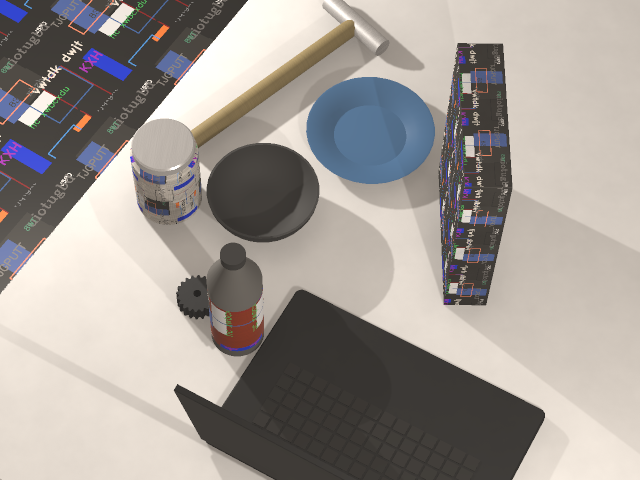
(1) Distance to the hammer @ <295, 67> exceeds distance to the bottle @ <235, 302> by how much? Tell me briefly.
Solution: Subtracting the depth of the bottle @ <235, 302> from that of the hammer @ <295, 67> gives 1.0 feet.
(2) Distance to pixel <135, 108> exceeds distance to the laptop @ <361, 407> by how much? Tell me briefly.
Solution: Subtracting the depth of the laptop @ <361, 407> from that of pixel <135, 108> gives 4.0 feet.
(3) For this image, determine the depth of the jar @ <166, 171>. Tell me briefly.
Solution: Measured from the camera, the jar @ <166, 171> is 6.6 feet away.
